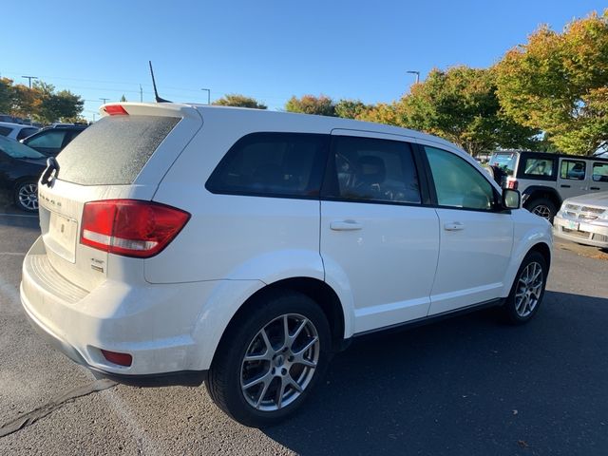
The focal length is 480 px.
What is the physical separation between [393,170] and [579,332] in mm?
2748

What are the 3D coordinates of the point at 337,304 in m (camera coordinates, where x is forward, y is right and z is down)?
(2.96, 0.21, 0.47)

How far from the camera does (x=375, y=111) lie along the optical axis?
39.6 metres

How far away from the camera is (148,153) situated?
2.43 m

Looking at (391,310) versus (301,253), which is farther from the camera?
(391,310)

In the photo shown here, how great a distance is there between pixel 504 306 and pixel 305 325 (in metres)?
2.57

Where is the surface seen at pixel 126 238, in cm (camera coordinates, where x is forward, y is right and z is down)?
(224, -83, 5)

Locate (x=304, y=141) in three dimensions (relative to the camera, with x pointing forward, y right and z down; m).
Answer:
(2.88, 0.00, -0.52)

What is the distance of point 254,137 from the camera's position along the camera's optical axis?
104 inches

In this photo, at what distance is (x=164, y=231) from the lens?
2.25 m

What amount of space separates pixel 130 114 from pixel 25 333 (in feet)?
7.04

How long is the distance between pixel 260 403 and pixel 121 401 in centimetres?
91

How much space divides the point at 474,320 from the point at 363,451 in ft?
8.70

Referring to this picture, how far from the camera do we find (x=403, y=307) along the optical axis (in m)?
3.37

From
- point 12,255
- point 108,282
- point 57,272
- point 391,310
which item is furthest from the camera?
point 12,255

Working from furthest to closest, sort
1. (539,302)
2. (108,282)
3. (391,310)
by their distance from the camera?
(539,302)
(391,310)
(108,282)

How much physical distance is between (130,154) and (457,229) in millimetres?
2385

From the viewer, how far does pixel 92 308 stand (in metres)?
2.27

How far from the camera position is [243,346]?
253 cm

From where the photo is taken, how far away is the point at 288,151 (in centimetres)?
281

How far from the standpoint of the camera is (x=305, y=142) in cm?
289

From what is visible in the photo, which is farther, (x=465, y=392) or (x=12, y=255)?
(x=12, y=255)

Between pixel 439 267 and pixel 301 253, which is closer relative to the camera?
pixel 301 253
